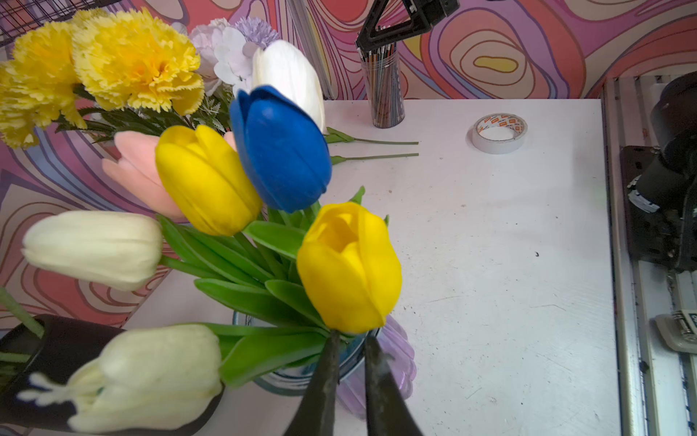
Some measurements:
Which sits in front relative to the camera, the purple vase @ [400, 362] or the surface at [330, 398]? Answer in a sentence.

That's the surface at [330, 398].

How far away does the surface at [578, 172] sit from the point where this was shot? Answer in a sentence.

Its depth is about 15.6 inches.

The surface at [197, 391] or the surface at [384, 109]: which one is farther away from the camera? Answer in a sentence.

The more distant is the surface at [384, 109].

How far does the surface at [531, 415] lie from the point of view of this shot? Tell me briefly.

About 9.7 inches.

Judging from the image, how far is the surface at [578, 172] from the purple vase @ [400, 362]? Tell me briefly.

Straight line: 16.3 inches.

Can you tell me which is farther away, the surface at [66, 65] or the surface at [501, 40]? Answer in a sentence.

The surface at [501, 40] is further away.

